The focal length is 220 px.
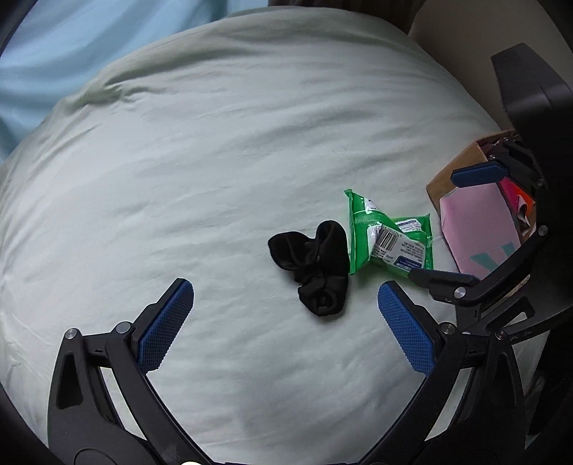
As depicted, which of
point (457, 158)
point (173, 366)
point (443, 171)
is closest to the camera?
point (173, 366)

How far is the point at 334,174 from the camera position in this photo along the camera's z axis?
0.232 metres

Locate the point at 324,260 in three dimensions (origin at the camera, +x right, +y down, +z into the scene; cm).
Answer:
(3.0, 3.2, 16.9)

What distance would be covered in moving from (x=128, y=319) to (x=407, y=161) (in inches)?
14.54

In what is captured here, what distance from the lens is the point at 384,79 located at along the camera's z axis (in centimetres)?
31.1

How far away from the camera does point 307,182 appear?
0.739 feet

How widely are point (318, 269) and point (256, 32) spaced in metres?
0.413

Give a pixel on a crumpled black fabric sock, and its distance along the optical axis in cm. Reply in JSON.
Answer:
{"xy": [313, 267], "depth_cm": 17.0}

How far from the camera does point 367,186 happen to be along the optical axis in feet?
0.760

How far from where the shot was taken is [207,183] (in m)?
0.214

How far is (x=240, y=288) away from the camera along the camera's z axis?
185mm

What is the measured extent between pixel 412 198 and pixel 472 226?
8.4 cm

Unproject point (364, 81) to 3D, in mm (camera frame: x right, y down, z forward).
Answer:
(129, -231, 298)

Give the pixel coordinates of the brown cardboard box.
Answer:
(453, 165)

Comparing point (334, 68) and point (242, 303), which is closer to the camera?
point (242, 303)

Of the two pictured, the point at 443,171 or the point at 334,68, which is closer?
the point at 443,171

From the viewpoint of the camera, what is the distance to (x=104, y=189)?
0.199 meters

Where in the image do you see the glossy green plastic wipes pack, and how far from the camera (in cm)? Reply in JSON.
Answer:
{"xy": [390, 236], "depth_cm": 16.9}

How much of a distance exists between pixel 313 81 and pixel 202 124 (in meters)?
0.176

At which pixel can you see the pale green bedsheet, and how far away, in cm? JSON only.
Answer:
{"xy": [215, 161], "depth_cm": 22.4}

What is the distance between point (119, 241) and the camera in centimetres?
18.3
